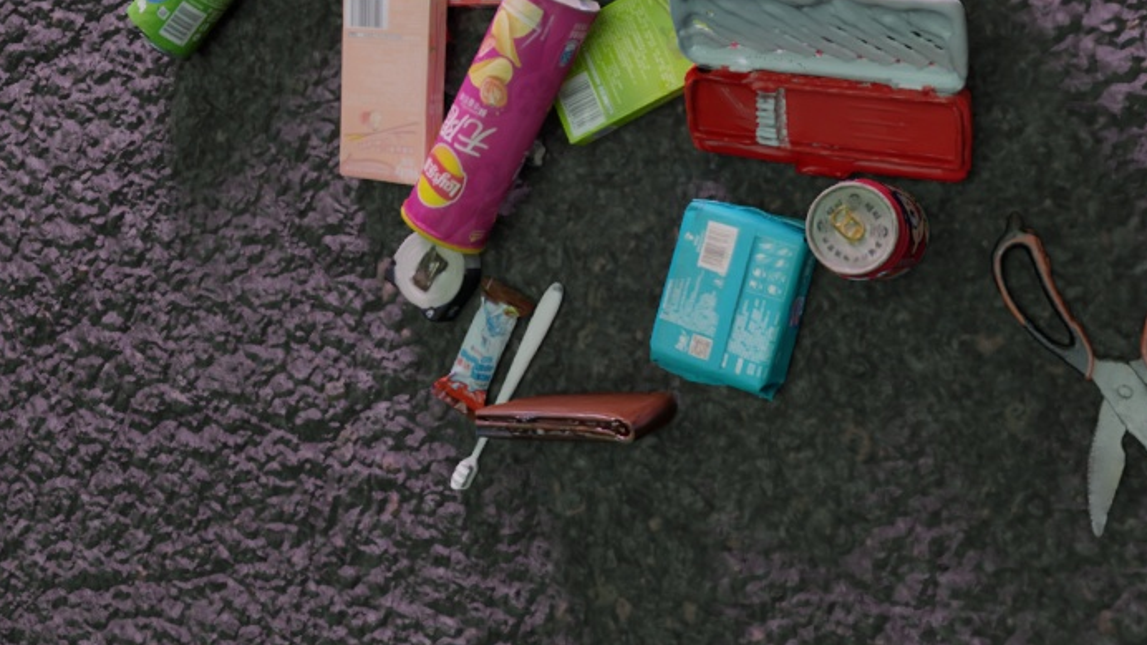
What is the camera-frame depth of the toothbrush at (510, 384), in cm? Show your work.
Opposite edges: (559, 284), (455, 491)
Actual size across the view ≈ 17.8 cm
Size in pixels = √((559 − 455)² + (491 − 284)²) = 232 px
Focal length ≈ 1520 px
Distance from the camera = focal length × actual size / size in pixels = 1520 × 17.8 / 232 = 116.6 cm
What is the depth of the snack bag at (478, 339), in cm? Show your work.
Opposite edges: (513, 287), (453, 406)
Actual size across the view ≈ 10.3 cm
Size in pixels = √((513 − 453)² + (406 − 287)²) = 133 px
Distance from the camera = focal length × actual size / size in pixels = 1520 × 10.3 / 133 = 117.7 cm
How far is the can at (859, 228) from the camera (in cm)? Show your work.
Opposite edges: (804, 228), (928, 228)
Actual size across the view ≈ 8.3 cm
Size in pixels = 928 − 804 = 124 px
Distance from the camera = focal length × actual size / size in pixels = 1520 × 8.3 / 124 = 101.7 cm
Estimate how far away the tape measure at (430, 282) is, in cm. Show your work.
Opposite edges: (392, 260), (476, 291)
Actual size across the view ≈ 7.1 cm
Size in pixels = √((476 − 392)² + (291 − 260)²) = 90 px
Distance from the camera = focal length × actual size / size in pixels = 1520 × 7.1 / 90 = 119.9 cm
